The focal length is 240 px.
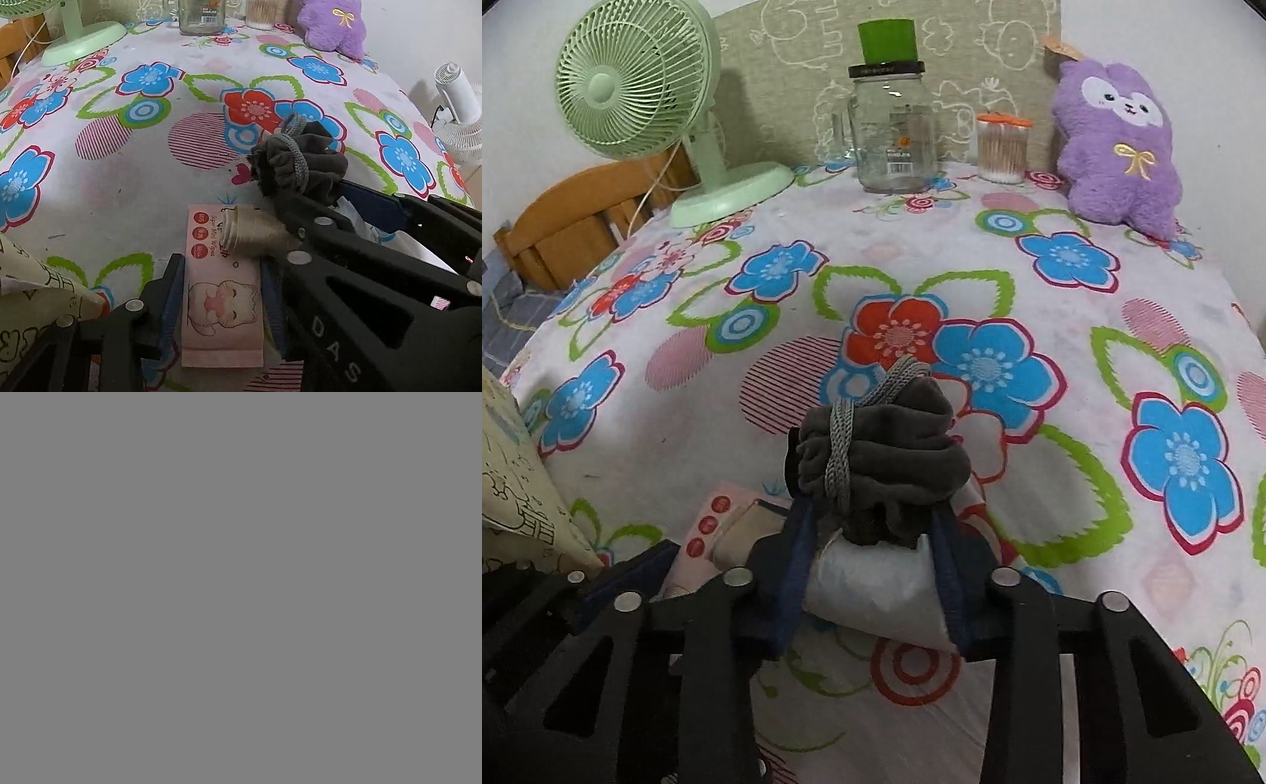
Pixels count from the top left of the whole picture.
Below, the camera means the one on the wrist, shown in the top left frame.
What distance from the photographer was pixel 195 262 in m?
0.118

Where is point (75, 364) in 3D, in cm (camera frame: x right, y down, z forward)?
(-4.8, 5.1, 4.4)

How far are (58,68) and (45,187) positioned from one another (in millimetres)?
265

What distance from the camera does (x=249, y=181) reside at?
0.534 ft

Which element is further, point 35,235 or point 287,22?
point 287,22

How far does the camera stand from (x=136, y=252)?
126 millimetres

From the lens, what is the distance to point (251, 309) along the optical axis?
0.352 feet

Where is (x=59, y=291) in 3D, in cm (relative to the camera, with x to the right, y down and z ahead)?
(-6.7, 3.6, 6.4)

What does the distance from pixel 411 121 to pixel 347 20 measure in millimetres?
209

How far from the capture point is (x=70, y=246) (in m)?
0.120

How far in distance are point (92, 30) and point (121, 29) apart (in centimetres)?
5.9

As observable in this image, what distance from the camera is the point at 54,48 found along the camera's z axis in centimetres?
26.5

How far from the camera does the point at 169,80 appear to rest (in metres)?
0.228

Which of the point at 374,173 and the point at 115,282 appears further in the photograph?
the point at 374,173

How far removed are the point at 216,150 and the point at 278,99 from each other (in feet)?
0.322

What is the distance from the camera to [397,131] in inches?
9.12

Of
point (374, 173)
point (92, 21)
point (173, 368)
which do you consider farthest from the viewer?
point (92, 21)
